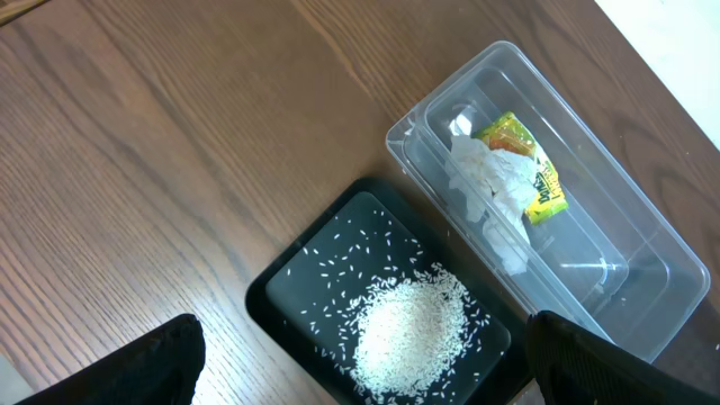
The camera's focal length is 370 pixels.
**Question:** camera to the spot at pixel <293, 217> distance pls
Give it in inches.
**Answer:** ~15.6in

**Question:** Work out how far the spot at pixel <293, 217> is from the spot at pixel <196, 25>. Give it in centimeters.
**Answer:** ~24.3cm

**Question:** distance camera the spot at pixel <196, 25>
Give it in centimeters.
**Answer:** ~40.7cm

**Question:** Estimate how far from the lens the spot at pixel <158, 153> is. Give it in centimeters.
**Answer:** ~38.3cm

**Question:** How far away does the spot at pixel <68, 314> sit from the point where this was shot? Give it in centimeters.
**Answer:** ~35.2cm

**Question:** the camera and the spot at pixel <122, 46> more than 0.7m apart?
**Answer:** No

